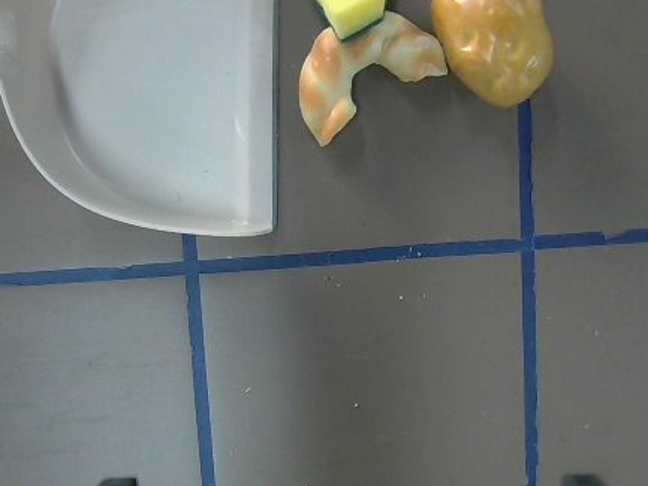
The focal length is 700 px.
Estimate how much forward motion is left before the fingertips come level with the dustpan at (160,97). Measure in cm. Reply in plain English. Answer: Moving straight along its axis, the tool tip reaches the level of the dustpan at (160,97) after 34.8 centimetres.
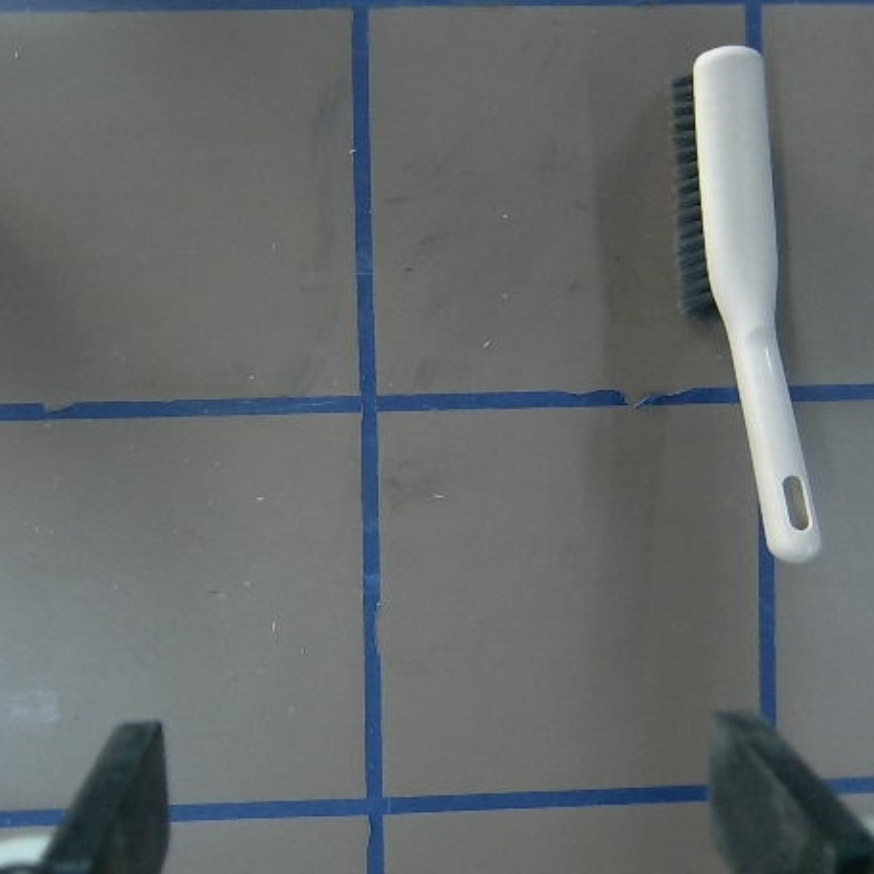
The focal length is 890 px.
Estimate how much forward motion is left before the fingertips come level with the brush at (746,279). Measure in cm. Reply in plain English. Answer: Moving straight along its axis, the tool tip reaches the level of the brush at (746,279) after 32.4 centimetres.
